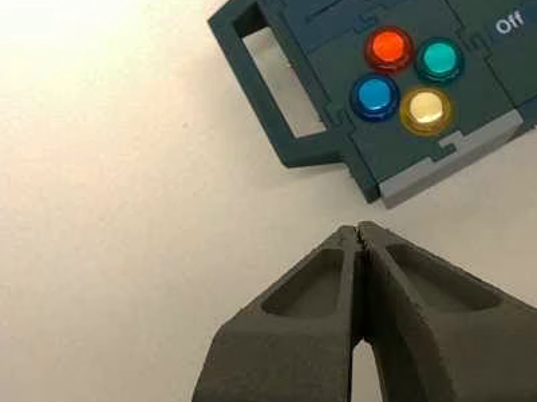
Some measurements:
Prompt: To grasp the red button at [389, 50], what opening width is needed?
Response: Somewhere near 3.0 centimeters.

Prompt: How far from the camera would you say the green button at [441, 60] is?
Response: Roughly 36.2 centimeters.

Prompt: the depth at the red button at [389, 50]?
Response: It's about 36.8 centimeters away.

